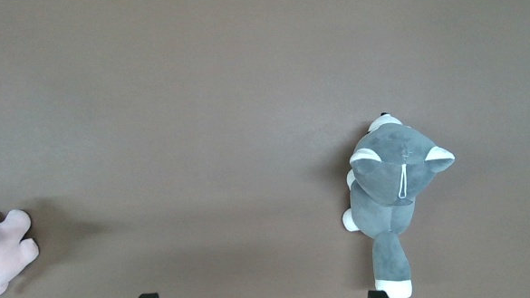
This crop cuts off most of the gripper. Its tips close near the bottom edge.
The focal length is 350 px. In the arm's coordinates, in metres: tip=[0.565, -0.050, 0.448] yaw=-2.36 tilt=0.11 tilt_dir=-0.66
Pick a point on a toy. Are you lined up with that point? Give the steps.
Toy: at (395, 160)
Spot straight below the gripper: (282, 200)
Offset right in the image ≈ 0.152 m
Offset up in the image ≈ 0.066 m
Image right, in the arm's axes = (cos(yaw), sin(yaw)) = (cos(-2.36), sin(-2.36)) = (-0.710, -0.704)
Image up, in the arm's axes = (-sin(yaw), cos(yaw)) = (0.704, -0.710)
Move = offset right * image right + offset up * image up = 0.152 * (-0.710, -0.704) + 0.066 * (0.704, -0.710) = (-0.061, -0.154) m
Goal = tip + move = (0.565, -0.050) + (-0.061, -0.154) = (0.504, -0.204) m
Distance to move = sqrt((-0.061)^2 + (-0.154)^2) = 0.166 m
Lined up (within 0.02 m)? 0.166 >= 0.02, so no
